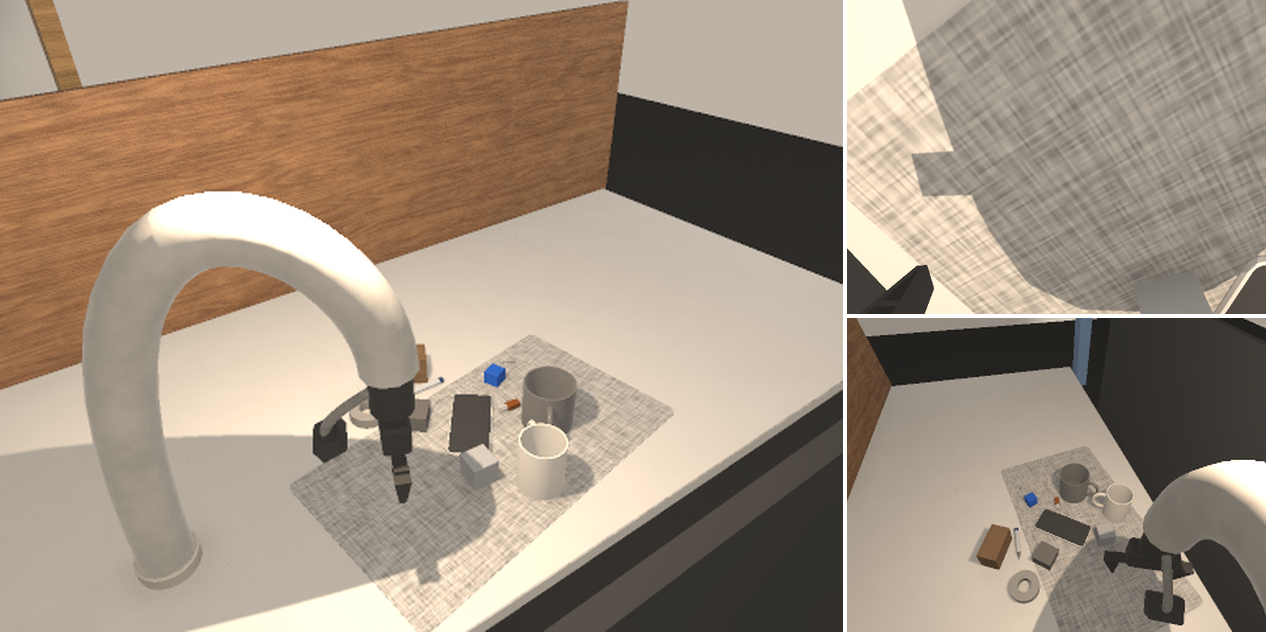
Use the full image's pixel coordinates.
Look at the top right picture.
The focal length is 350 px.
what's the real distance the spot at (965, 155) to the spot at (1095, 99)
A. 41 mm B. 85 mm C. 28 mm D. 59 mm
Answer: B
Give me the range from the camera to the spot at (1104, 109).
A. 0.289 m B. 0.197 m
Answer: B
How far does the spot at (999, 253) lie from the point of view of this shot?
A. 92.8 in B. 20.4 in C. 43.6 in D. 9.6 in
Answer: D
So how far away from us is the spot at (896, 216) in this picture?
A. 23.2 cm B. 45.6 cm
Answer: A
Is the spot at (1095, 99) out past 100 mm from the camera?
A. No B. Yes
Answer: B
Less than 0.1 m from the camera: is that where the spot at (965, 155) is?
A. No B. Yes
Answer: A
